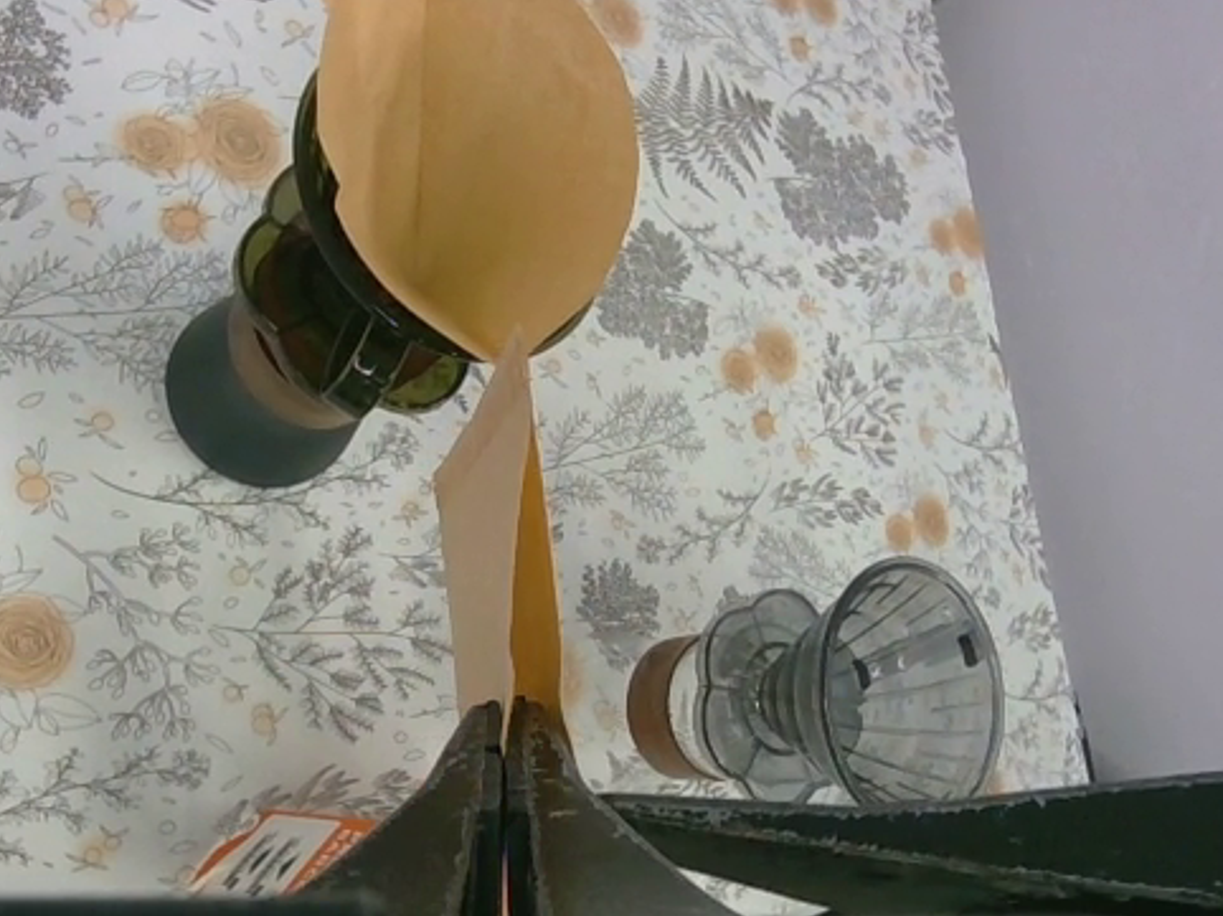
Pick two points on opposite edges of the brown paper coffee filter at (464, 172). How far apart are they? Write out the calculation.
Physical span ≈ 8.2 cm
Opposite edges: (336, 172), (635, 172)
Apparent span = 635 − 336 = 299 px
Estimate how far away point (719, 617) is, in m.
0.427
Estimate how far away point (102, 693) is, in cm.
42.2
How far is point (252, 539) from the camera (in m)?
0.466
